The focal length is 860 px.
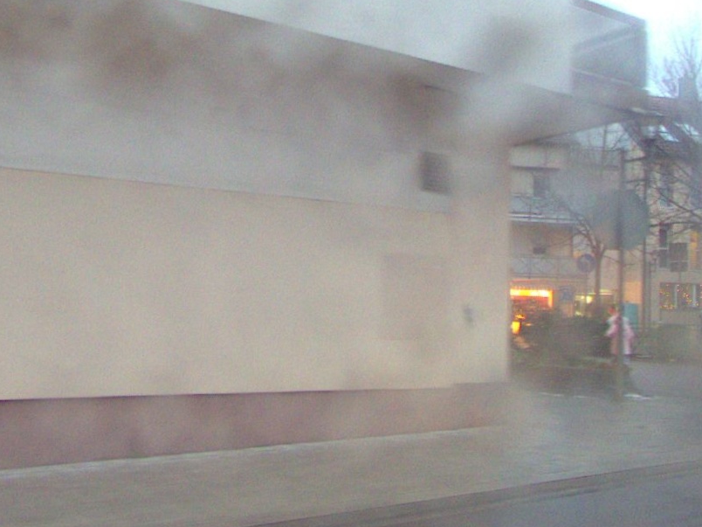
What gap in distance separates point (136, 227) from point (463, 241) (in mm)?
4187

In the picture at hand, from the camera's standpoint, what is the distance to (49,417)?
697 cm

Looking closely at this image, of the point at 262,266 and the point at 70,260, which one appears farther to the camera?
the point at 262,266

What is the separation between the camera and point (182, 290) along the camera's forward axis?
781cm

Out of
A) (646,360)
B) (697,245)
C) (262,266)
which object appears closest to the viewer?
(262,266)

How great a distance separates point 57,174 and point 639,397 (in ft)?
30.0

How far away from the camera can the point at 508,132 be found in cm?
1268

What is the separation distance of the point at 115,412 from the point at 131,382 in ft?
0.96

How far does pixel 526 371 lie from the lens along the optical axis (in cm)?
1525

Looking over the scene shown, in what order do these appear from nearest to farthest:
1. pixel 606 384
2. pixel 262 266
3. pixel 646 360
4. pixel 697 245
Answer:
pixel 262 266, pixel 606 384, pixel 646 360, pixel 697 245

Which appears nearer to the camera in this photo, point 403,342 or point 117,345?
point 117,345

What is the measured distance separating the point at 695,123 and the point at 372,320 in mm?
6120

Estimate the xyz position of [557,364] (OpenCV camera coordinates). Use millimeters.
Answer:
(3331, 1608, 14759)

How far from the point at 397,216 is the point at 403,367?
1.58 m

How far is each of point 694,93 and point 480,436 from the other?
627 cm

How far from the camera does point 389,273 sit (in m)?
9.47

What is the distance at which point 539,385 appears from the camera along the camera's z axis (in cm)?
1431

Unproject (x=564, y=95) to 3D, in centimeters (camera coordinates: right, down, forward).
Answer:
(248, -190, 1078)

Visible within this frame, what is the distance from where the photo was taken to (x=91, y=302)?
7.22 meters

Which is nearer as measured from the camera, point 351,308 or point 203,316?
point 203,316

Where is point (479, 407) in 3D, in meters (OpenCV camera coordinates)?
(1.47, 1.62, 10.33)

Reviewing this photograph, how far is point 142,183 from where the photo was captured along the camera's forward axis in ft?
24.9

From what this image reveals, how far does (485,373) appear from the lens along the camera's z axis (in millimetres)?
10425
